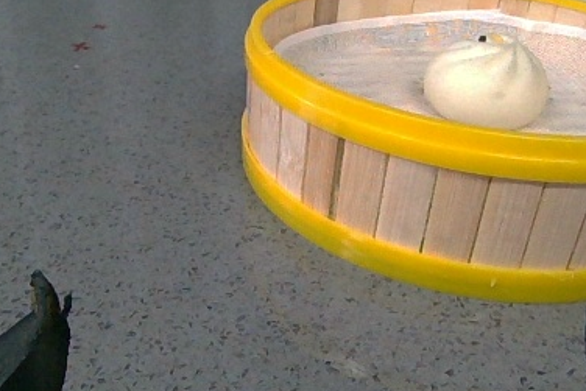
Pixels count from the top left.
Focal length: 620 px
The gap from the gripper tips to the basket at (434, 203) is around 12.3 cm.
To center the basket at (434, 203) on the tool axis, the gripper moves 4.9 cm to the right and 4.0 cm down.
